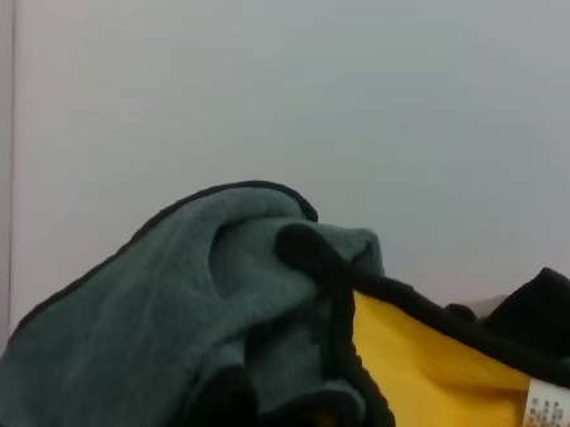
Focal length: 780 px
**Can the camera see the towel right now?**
Yep

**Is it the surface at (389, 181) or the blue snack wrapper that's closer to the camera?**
I can't see the blue snack wrapper here.

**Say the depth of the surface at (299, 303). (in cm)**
29 cm

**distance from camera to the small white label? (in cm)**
27 cm

